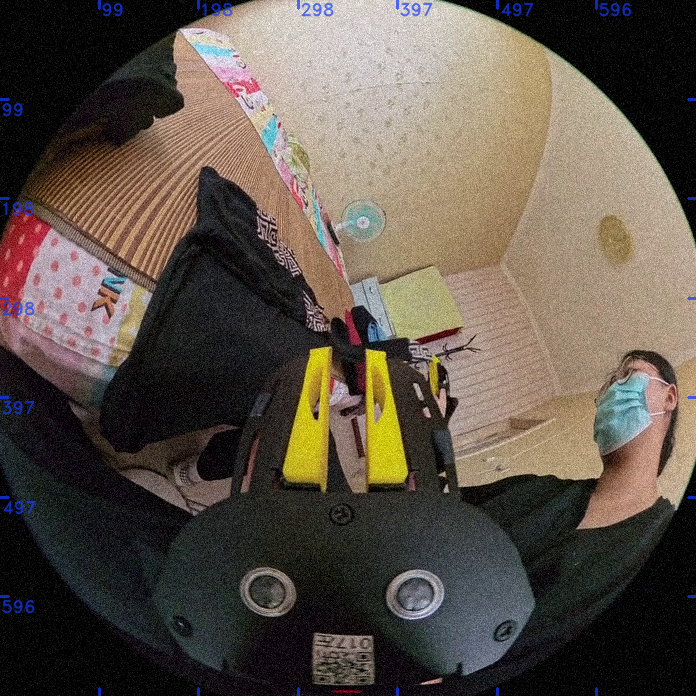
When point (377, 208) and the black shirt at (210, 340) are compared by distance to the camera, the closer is the black shirt at (210, 340).
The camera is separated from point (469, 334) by 3.06 metres.
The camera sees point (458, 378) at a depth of 2.95 metres.
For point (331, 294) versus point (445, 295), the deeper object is point (445, 295).
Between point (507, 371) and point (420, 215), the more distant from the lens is point (507, 371).
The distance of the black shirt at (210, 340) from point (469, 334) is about 3.54 metres.
